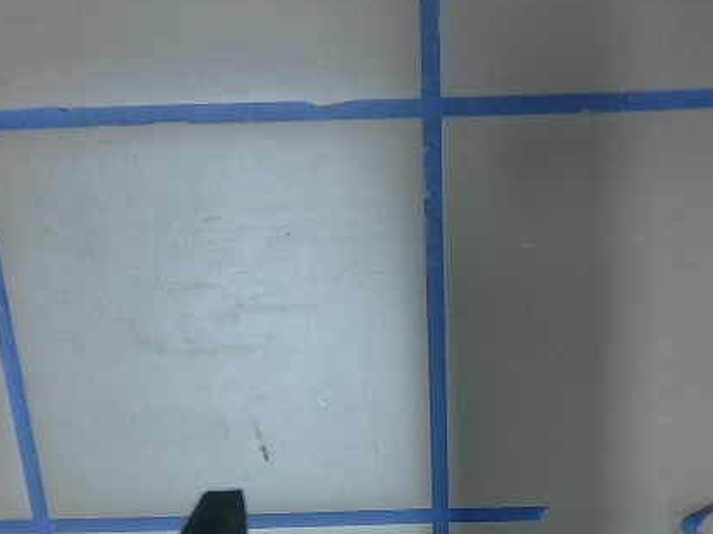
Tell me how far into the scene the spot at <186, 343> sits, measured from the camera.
approximately 17.9 inches
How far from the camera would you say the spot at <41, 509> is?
approximately 18.9 inches
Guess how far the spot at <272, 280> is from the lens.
approximately 17.4 inches
